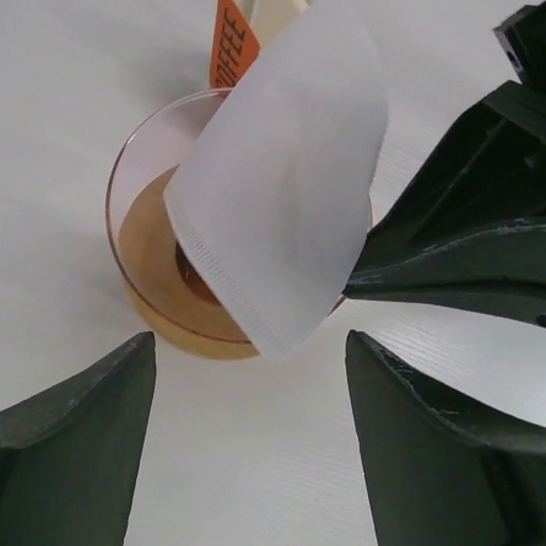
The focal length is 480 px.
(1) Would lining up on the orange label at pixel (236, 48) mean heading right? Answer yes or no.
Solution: no
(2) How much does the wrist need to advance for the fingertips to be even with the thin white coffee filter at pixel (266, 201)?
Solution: 5.0cm
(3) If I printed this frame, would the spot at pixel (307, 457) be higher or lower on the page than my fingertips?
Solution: lower
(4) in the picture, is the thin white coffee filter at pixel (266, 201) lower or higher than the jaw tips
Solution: higher
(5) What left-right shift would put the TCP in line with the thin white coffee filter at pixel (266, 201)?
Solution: 0.6cm to the right
